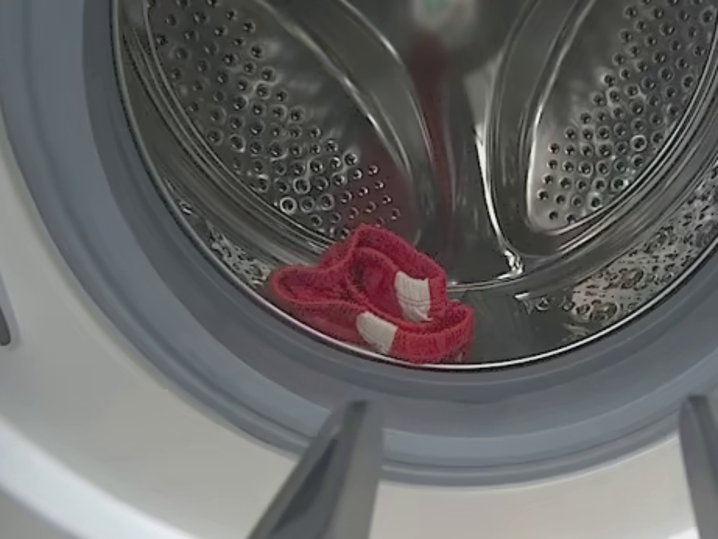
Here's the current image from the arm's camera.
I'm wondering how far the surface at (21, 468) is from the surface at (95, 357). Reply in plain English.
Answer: Roughly 57 millimetres.
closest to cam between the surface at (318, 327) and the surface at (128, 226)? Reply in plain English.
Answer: Closer: the surface at (128, 226)
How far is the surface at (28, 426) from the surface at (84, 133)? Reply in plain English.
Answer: Roughly 130 millimetres.
